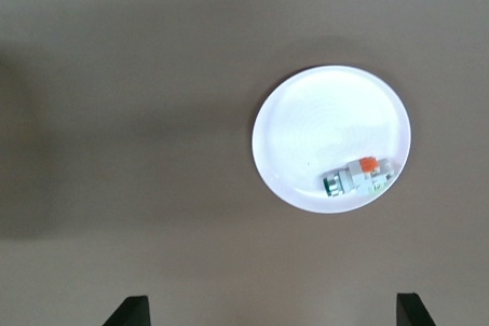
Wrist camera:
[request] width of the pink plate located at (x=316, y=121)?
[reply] Approximately 18.7 cm.
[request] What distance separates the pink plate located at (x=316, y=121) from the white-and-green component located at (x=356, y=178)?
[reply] Around 8.1 cm, point to point.
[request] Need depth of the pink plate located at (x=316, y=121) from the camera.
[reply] It's roughly 49.0 cm from the lens.
